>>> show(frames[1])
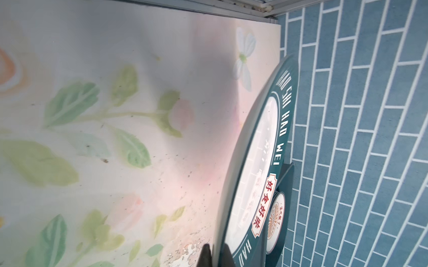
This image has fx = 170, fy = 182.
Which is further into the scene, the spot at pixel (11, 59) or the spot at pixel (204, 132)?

spot at pixel (204, 132)

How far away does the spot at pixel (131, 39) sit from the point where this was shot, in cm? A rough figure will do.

18

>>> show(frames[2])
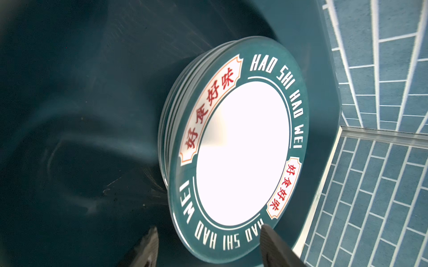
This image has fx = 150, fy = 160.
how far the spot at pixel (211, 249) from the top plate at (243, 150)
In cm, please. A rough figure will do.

9

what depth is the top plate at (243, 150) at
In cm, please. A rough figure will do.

15

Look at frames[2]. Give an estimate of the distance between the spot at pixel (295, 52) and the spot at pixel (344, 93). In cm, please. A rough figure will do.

33

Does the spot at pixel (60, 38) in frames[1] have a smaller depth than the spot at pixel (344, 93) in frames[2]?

Yes

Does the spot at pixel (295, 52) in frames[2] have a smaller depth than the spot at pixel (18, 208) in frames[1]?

No

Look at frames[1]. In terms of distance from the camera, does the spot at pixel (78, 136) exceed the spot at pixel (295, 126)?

No

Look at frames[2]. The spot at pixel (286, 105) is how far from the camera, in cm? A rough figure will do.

16

